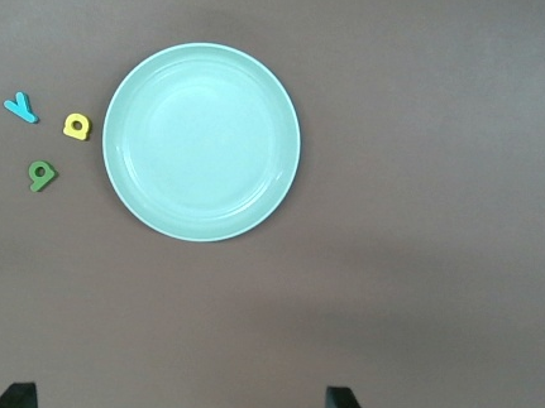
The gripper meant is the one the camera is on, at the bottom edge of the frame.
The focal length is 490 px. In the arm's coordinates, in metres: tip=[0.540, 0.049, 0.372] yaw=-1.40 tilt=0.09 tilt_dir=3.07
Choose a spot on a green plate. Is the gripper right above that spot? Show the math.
Green plate: pixel (200, 142)
Going straight down, the gripper lands at: (211, 205)
Gap right in the image ≈ -0.011 m
Gap up in the image ≈ 0.068 m
Image right, in the arm's axes = (cos(yaw), sin(yaw)) = (cos(-1.40), sin(-1.40)) = (0.170, -0.985)
Image up, in the arm's axes = (-sin(yaw), cos(yaw)) = (0.985, 0.170)
Move = gap right × image right + gap up × image up = -0.011 × (0.170, -0.985) + 0.068 × (0.985, 0.170) = (0.065, 0.022) m
Target = tip + move = (0.540, 0.049) + (0.065, 0.022) = (0.605, 0.071) m
Length of the move = √(0.065² + 0.022²) = 0.069 m
Lined up (within 0.02 m)? 0.069 ≥ 0.02, so no
